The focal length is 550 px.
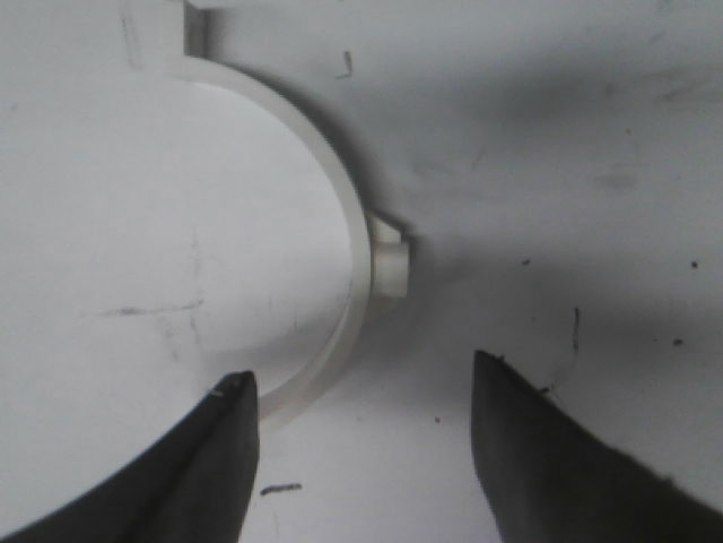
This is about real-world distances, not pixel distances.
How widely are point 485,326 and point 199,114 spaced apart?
119mm

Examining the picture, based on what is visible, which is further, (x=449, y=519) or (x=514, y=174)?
(x=449, y=519)

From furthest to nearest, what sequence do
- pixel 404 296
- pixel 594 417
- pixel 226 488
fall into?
pixel 594 417, pixel 404 296, pixel 226 488

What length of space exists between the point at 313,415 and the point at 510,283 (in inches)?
3.30

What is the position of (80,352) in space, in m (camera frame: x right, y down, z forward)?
(-0.097, 0.033, 0.197)

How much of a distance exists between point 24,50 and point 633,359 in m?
0.23

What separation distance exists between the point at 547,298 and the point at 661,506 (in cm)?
13.0

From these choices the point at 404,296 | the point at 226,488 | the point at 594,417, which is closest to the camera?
the point at 226,488

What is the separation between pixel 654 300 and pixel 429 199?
0.09 metres

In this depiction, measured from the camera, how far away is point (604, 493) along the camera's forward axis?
6.9cm

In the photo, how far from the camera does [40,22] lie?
17.8 cm

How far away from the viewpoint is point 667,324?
0.19 meters

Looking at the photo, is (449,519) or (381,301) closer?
(381,301)

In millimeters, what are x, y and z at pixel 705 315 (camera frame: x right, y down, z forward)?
(119, 19, 192)

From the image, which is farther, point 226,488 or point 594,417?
point 594,417

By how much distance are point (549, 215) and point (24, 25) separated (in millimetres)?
180

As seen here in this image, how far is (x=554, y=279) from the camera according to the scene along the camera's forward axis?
0.624ft

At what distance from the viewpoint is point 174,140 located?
183mm

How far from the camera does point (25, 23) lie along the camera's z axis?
0.583ft

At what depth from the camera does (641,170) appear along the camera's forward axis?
184 mm

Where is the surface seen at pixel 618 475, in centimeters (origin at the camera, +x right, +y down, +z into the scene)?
(3.4, 2.8, 7.3)

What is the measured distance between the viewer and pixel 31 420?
201mm

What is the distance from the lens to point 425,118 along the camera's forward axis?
0.595 ft
